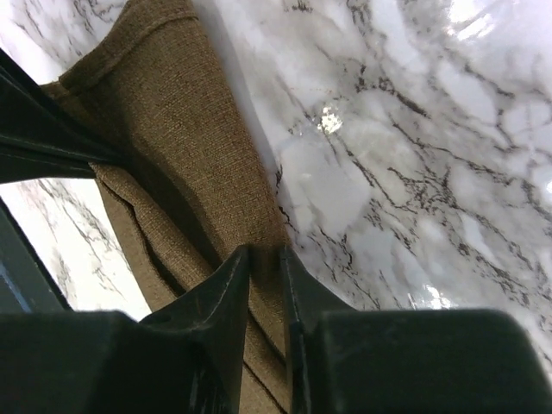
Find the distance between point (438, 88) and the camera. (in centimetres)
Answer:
Around 10.8 centimetres
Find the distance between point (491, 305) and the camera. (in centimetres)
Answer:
Around 12.2 centimetres
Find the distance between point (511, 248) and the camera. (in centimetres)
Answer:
Around 11.3 centimetres
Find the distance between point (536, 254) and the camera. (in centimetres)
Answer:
Around 11.0 centimetres
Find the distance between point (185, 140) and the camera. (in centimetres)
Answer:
Around 14.6 centimetres
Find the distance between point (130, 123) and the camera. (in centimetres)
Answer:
Around 15.5 centimetres
